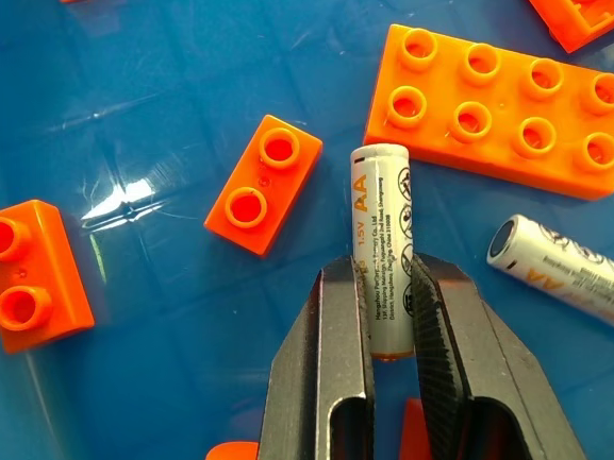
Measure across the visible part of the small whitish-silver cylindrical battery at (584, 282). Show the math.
Real size ~ 1.4 cm
Edges: (573, 305), (599, 254)
Apparent size = sqrt((599 - 573)**2 + (305 - 254)**2) = 57 px
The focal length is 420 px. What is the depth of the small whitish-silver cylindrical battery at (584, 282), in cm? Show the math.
Distance from the camera = focal length * real size / apparent size = 420 * 1.4 / 57 = 10.3 cm
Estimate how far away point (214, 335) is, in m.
0.111
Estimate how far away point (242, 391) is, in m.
0.109
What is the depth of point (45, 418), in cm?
10.5
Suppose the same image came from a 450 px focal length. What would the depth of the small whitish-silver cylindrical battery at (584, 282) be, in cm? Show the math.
Distance from the camera = focal length * real size / apparent size = 450 * 1.4 / 57 = 11.1 cm
